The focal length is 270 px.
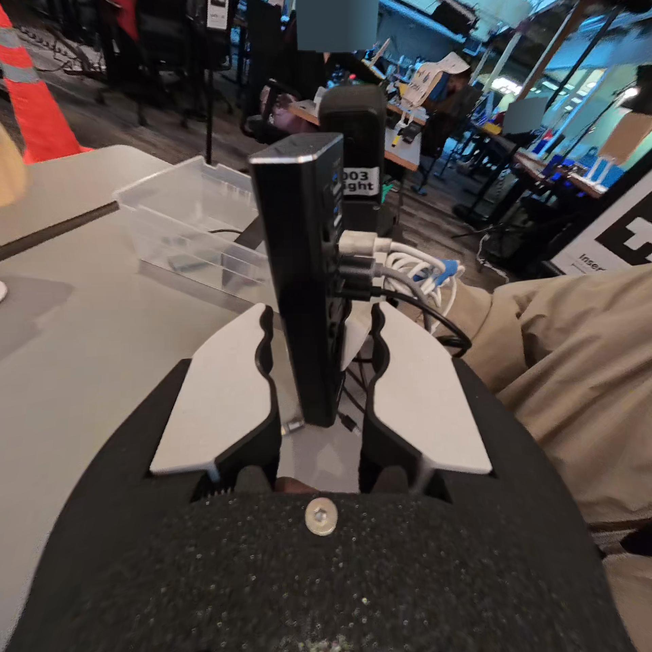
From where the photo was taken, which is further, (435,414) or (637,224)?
(637,224)

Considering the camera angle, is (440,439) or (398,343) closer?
(440,439)

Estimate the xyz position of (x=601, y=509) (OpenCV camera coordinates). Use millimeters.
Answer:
(260, 174, 259)

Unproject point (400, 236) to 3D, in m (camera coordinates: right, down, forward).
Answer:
(0.061, -0.074, 0.225)

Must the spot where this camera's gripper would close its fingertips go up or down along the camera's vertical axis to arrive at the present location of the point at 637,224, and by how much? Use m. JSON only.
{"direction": "up", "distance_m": 0.154}

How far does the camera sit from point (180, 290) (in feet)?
1.328

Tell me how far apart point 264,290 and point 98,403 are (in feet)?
0.759

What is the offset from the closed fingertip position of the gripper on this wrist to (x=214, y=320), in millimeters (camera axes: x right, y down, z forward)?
(-158, 1, 247)

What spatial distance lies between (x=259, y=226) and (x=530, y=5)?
7.329 metres

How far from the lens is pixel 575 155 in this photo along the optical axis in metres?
3.335

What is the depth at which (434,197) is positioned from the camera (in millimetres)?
3666

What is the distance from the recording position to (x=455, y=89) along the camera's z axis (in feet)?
9.487

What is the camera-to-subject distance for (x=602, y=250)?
483mm

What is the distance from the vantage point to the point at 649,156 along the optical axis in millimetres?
425

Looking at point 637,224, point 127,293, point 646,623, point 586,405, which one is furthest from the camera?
point 637,224

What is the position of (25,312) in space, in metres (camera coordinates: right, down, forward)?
(-0.342, -0.016, 0.312)

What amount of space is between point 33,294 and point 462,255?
293.0cm

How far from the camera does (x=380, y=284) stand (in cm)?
18.1

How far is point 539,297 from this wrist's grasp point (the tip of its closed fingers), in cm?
38.6

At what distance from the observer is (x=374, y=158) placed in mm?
204

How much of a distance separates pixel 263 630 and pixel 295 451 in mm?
288

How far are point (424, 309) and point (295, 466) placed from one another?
234 mm

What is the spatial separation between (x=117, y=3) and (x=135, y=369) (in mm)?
2873

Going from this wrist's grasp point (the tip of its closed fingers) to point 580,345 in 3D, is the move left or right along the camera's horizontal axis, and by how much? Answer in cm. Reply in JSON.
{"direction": "right", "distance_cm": 29.2}

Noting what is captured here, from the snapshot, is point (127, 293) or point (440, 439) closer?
point (440, 439)

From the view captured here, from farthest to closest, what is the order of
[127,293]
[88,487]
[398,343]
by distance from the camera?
1. [127,293]
2. [398,343]
3. [88,487]

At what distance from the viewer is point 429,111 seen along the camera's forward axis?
3.119m
